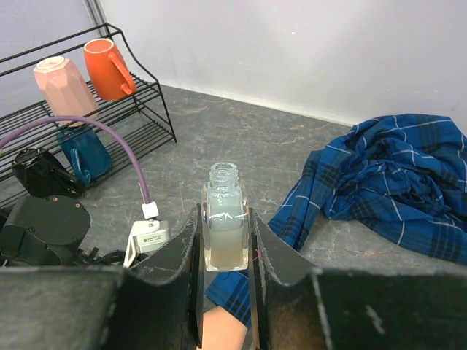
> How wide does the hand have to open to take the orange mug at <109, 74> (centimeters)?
about 7.7 centimeters
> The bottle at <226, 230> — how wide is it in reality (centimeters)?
about 2.1 centimeters
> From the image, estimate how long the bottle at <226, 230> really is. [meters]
about 0.054 meters
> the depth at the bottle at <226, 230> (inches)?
about 5.1 inches
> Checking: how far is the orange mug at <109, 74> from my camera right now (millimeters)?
about 574 millimeters
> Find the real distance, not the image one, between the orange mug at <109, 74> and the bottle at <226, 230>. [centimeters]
about 55.7 centimeters
